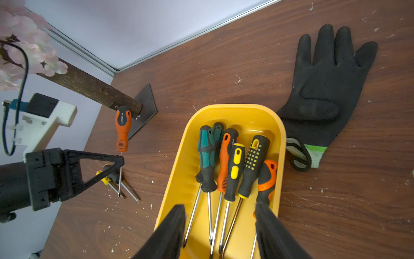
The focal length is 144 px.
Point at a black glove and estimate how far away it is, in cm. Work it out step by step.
Position in the image: (324, 89)
Edges: (290, 164), (346, 26)
Apparent size = sqrt((346 - 290)**2 + (164 - 26)**2) = 149 px
Physical size ~ 22.8 cm
Depth = focal length * physical size / apparent size = 144 * 22.8 / 149 = 22.0 cm
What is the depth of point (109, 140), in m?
0.532
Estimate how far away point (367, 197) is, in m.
0.172
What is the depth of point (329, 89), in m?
0.216
